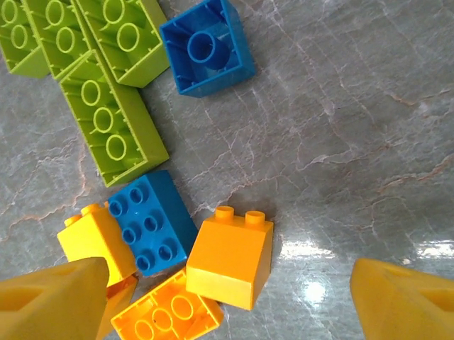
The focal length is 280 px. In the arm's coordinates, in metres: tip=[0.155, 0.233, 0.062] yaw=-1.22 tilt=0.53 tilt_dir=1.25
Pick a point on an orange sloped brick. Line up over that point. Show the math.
Orange sloped brick: pixel (231, 258)
Spot straight below the gripper: (259, 239)
Offset right in the image ≈ -0.010 m
Offset up in the image ≈ -0.007 m
Image right, in the arm's axes = (cos(yaw), sin(yaw)) = (cos(-1.22), sin(-1.22)) = (0.344, -0.939)
Image up, in the arm's axes = (-sin(yaw), cos(yaw)) = (0.939, 0.344)
Move = offset right × image right + offset up × image up = -0.010 × (0.344, -0.939) + (-0.007) × (0.939, 0.344) = (-0.010, 0.007) m
New position = tip + move = (0.155, 0.233) + (-0.010, 0.007) = (0.145, 0.240) m
Distance to move = √((-0.010)² + 0.007²) = 0.012 m
Already lined up (within 0.02 m)? 0.012 < 0.02, so yes
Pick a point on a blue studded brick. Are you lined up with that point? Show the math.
Blue studded brick: pixel (150, 219)
Spot straight below the gripper: (259, 239)
Offset right in the image ≈ -0.058 m
Offset up in the image ≈ 0.002 m
Image right, in the arm's axes = (cos(yaw), sin(yaw)) = (cos(-1.22), sin(-1.22)) = (0.344, -0.939)
Image up, in the arm's axes = (-sin(yaw), cos(yaw)) = (0.939, 0.344)
Move = offset right × image right + offset up × image up = -0.058 × (0.344, -0.939) + 0.002 × (0.939, 0.344) = (-0.018, 0.055) m
New position = tip + move = (0.155, 0.233) + (-0.018, 0.055) = (0.137, 0.288) m
Distance to move = √((-0.018)² + 0.055²) = 0.058 m
Lined up (within 0.02 m)? 0.058 ≥ 0.02, so no
